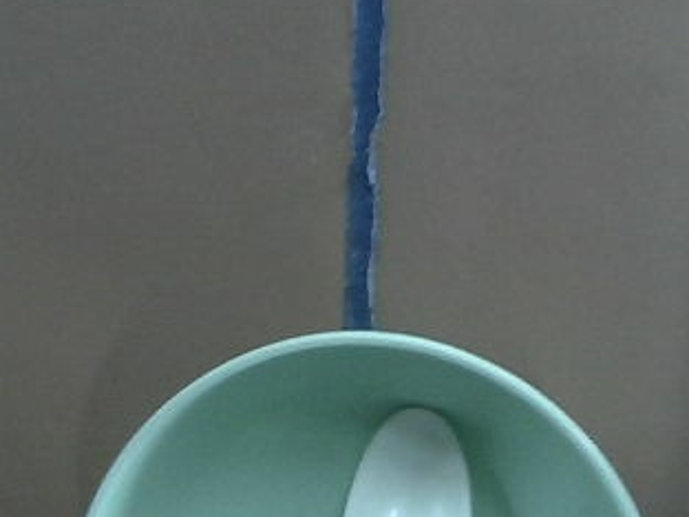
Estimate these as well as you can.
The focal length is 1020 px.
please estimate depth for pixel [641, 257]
0.277 m
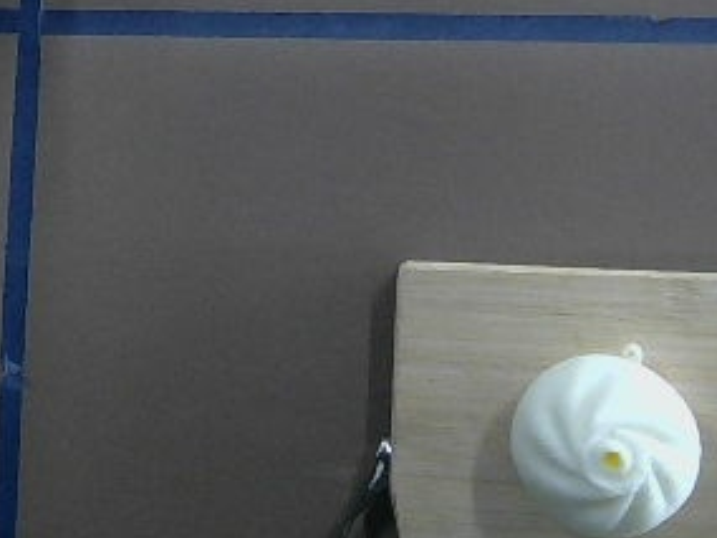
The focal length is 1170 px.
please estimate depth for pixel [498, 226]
0.425 m
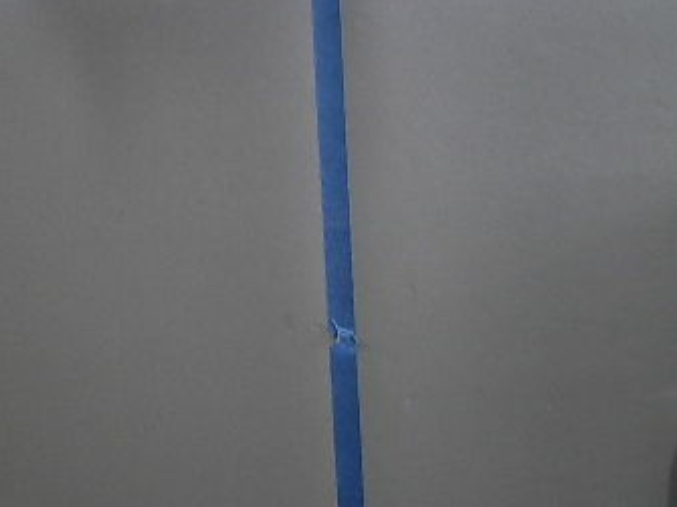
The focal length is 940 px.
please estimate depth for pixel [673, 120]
0.348 m
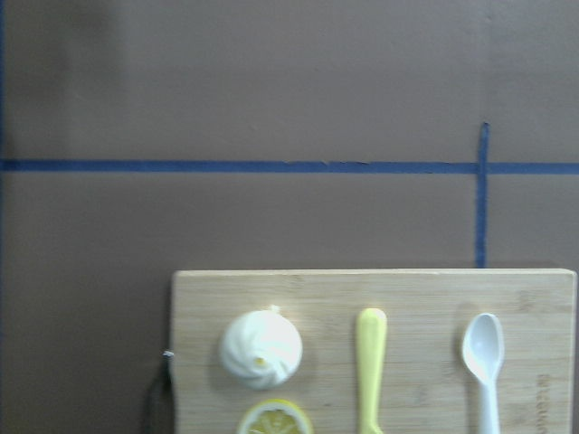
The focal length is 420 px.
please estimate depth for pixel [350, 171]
0.354 m
